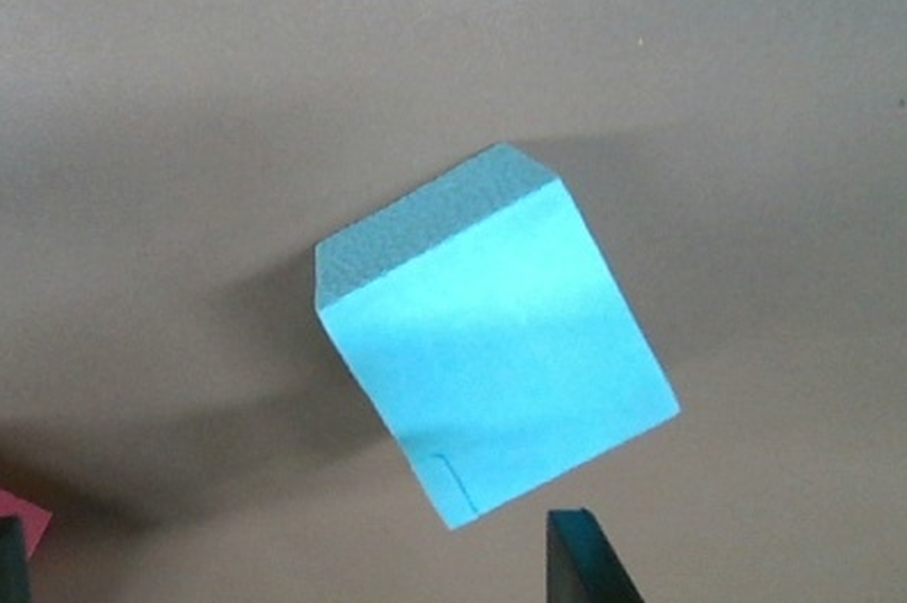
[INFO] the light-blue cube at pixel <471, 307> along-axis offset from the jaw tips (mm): 27
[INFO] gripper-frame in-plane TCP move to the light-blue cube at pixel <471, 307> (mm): right 37, then up 35
